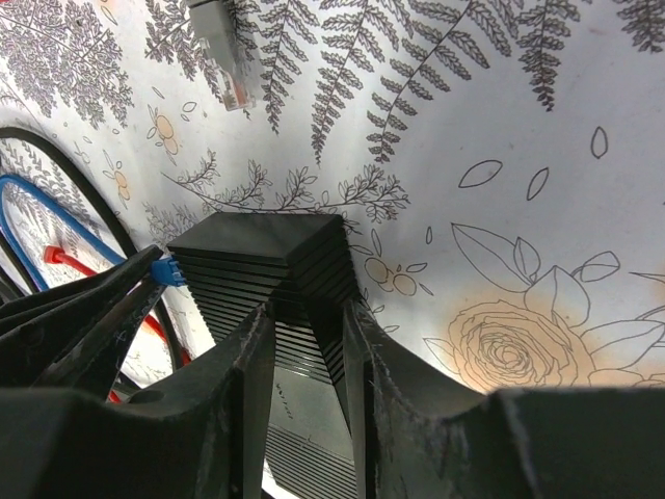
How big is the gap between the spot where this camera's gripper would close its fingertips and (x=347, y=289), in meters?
0.015

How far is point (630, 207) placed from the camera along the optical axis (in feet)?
0.318

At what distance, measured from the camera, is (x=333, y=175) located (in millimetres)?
141

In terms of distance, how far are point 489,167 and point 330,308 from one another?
6.6 centimetres

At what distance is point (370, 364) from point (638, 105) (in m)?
0.072

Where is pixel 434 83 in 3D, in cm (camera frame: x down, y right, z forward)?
(-3.9, 2.4, 10.8)

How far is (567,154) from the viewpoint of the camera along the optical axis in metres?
0.099

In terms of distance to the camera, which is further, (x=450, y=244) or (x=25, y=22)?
(x=25, y=22)

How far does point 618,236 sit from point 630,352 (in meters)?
0.032

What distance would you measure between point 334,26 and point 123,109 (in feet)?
0.394

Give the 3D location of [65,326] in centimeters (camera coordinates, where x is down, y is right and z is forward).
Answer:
(3.1, -10.6, 17.2)

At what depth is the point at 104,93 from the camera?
0.641 feet

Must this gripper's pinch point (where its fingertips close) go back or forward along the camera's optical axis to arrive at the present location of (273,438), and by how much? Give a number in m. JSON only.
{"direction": "forward", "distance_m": 0.045}

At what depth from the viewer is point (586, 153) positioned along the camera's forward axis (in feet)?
0.318

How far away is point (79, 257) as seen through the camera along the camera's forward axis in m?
0.322

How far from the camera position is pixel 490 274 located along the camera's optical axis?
125mm

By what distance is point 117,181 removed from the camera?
228 millimetres

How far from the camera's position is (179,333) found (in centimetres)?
27.9

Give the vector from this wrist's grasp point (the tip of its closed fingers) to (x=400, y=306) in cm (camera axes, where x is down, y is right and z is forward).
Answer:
(-0.1, 3.0, 0.2)

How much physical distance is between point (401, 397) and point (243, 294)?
9.1 centimetres

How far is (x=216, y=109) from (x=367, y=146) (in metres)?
0.062

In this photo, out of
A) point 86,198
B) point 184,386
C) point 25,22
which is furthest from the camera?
point 86,198

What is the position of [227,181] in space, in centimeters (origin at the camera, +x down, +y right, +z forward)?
(-2.6, -4.1, 17.4)

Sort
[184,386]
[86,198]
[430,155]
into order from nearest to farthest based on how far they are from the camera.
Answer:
[184,386]
[430,155]
[86,198]

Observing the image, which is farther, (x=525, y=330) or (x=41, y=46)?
(x=41, y=46)

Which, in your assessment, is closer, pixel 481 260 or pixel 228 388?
pixel 228 388

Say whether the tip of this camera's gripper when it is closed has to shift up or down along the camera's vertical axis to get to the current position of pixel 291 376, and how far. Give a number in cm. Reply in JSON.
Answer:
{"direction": "down", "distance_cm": 2.6}
